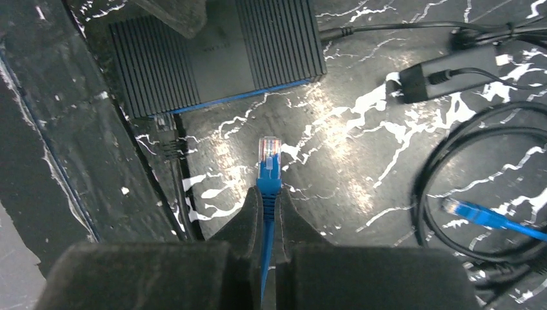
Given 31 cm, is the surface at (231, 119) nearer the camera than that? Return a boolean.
True
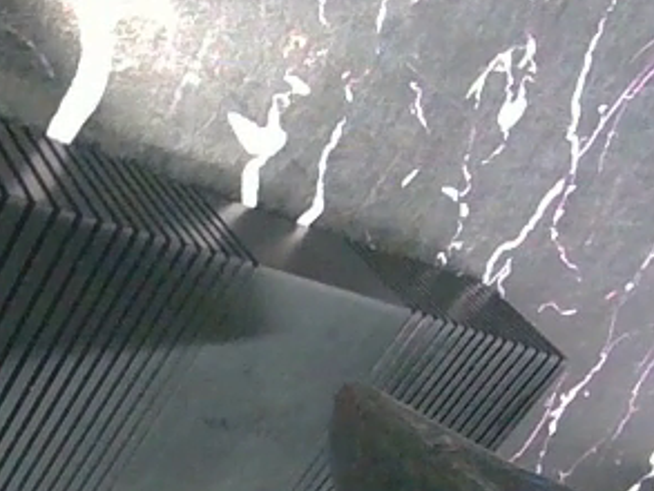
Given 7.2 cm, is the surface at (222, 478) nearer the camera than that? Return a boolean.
False
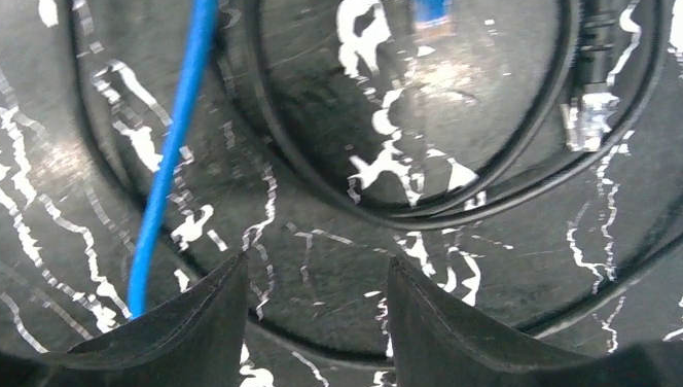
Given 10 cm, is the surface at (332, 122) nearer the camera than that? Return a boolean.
False
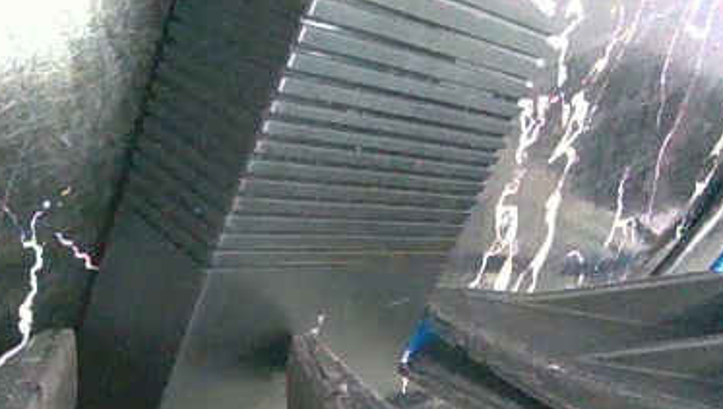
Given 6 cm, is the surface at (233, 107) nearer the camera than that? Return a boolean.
False
